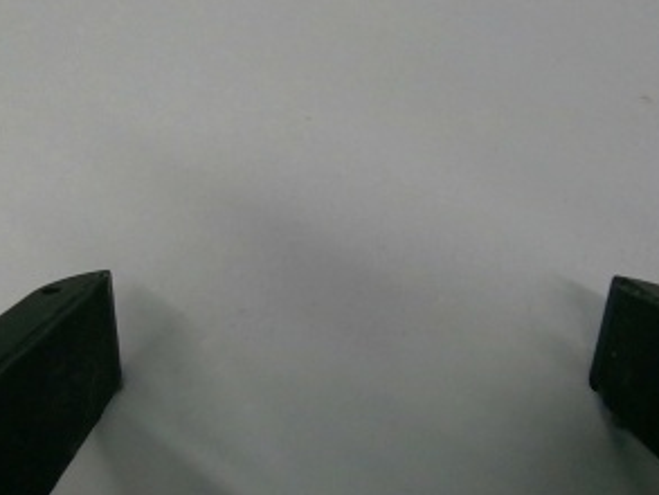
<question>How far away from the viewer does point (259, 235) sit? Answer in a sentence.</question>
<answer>The distance between the camera and point (259, 235) comes out to 0.108 m.</answer>
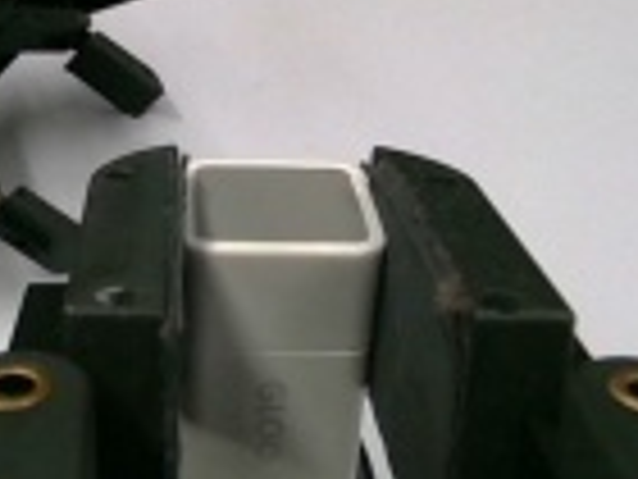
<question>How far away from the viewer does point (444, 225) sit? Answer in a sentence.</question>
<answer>The distance between the camera and point (444, 225) comes out to 0.087 m.</answer>
